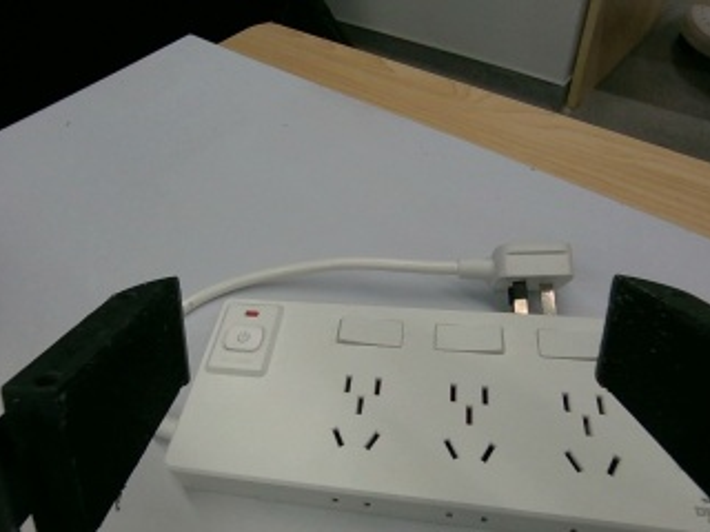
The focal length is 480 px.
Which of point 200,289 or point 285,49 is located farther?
point 285,49

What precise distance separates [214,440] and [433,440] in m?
0.089

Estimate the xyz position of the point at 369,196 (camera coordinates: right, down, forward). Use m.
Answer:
(0.010, -0.046, 0.321)

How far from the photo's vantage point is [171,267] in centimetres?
29.8

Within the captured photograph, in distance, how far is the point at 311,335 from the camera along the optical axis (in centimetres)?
22.3

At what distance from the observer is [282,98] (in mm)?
415

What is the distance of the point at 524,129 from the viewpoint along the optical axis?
38.4 cm

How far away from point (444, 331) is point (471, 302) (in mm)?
46

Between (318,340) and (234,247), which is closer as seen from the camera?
(318,340)

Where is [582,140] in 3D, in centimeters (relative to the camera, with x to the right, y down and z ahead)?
(17.4, -9.6, 36.8)

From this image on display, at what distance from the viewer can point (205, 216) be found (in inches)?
12.82

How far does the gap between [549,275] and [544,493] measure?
98 millimetres

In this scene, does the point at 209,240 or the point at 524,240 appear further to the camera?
the point at 209,240

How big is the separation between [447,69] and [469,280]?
1393mm

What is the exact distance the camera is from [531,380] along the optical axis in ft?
0.651

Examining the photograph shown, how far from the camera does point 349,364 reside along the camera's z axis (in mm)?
212

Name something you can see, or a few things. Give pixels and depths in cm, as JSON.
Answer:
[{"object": "power strip", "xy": [435, 426], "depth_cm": 19.0}]

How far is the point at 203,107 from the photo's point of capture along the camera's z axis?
0.419 meters
